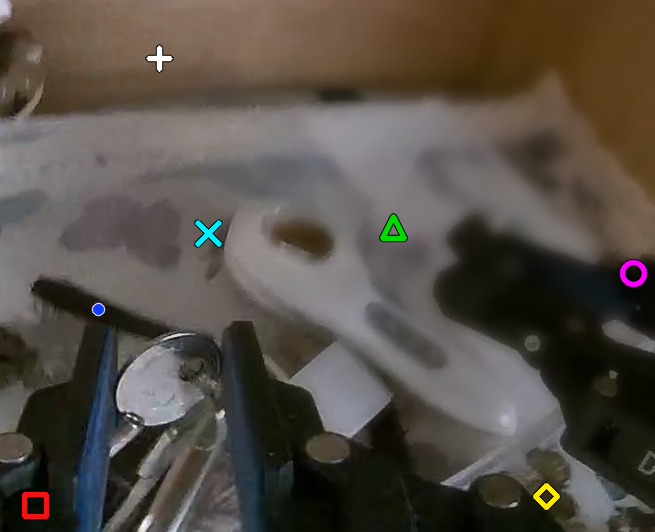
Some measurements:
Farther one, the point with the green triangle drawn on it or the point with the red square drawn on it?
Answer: The point with the green triangle drawn on it.
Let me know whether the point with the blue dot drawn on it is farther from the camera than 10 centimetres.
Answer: Yep.
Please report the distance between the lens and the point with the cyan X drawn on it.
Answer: Roughly 26.1 centimetres.
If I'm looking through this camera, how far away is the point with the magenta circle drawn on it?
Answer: Roughly 18.4 centimetres.
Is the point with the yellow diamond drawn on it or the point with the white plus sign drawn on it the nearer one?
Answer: The point with the yellow diamond drawn on it.
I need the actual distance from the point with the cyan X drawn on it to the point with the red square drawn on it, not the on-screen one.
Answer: Roughly 19.8 centimetres.
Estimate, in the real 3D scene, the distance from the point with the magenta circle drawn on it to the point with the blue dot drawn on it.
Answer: Roughly 19.9 centimetres.
